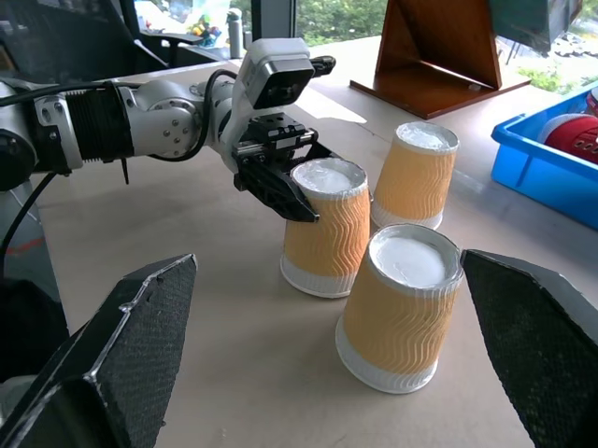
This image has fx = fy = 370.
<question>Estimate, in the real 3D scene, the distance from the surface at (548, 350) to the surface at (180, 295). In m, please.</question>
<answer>0.078 metres</answer>
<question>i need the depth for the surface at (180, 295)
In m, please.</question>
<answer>0.089 metres</answer>
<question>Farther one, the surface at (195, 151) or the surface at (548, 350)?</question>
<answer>the surface at (195, 151)</answer>
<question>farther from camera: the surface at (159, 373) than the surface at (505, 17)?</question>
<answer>no</answer>
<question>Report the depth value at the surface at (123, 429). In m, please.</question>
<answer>0.061 metres</answer>
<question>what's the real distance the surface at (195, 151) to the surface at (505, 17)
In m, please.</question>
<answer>0.443 metres</answer>
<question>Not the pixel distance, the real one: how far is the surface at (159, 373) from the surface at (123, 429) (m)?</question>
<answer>0.014 metres</answer>
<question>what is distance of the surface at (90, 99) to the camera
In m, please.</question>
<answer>0.283 metres</answer>
